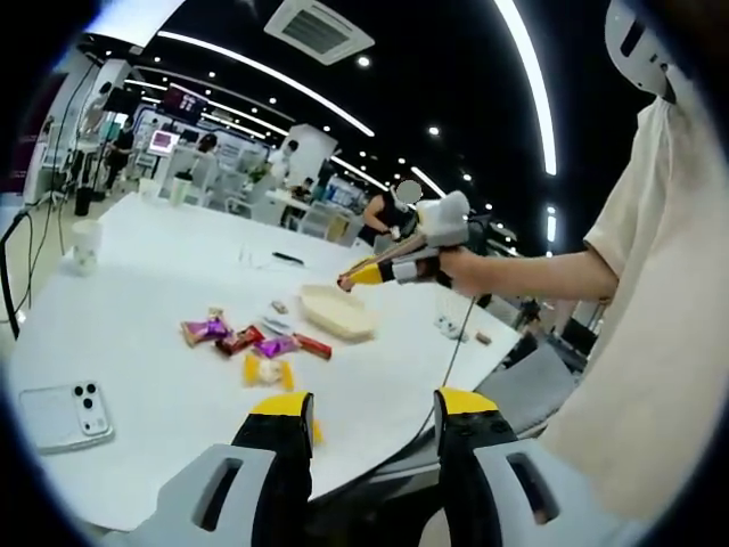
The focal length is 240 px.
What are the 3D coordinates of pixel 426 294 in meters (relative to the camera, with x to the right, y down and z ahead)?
(0.324, 0.092, 1.337)

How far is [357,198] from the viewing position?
504.2 centimetres

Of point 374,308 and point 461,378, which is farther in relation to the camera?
point 374,308

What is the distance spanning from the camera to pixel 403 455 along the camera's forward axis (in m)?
0.27

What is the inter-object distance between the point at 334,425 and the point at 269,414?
0.776ft

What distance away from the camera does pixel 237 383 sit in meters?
0.26

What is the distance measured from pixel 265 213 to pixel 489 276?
294.4 centimetres

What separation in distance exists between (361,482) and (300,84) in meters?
4.25

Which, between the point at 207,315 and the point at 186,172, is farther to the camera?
the point at 186,172

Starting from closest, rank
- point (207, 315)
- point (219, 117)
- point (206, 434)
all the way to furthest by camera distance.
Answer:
1. point (206, 434)
2. point (207, 315)
3. point (219, 117)

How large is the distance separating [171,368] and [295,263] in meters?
0.62

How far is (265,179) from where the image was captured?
7.659ft

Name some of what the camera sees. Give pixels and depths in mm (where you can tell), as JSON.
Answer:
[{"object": "paper cup", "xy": [84, 244]}, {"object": "phone", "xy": [66, 415]}, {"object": "container", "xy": [336, 310], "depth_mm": 610}, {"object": "red packet", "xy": [344, 280], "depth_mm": 356}]

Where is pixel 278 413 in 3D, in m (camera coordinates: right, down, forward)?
(-0.038, 0.056, 0.084)

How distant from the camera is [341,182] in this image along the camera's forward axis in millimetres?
4930

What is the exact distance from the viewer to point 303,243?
115.2 cm

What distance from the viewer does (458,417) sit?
0.08 metres

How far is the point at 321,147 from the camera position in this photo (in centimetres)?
468.1
